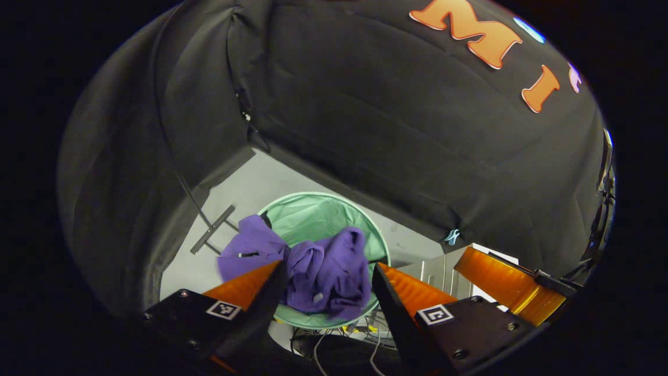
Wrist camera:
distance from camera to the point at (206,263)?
Somewhere near 56.1 cm.
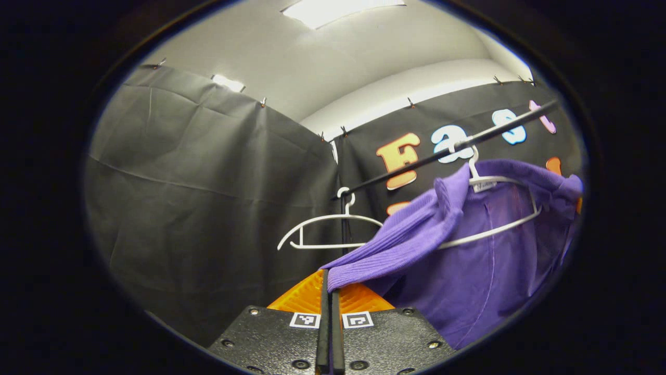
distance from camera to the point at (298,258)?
Somewhere near 64.5 cm.
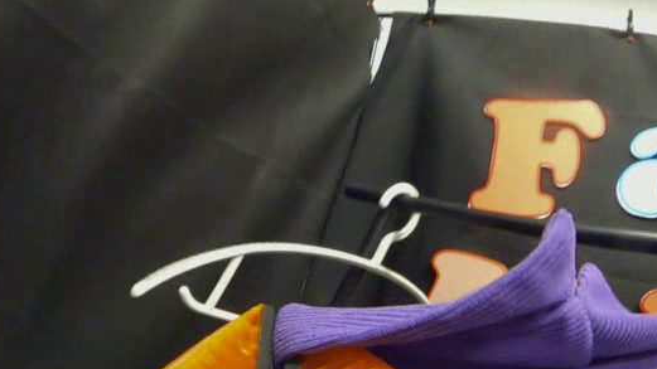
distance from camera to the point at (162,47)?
Somewhere near 47.2 cm.
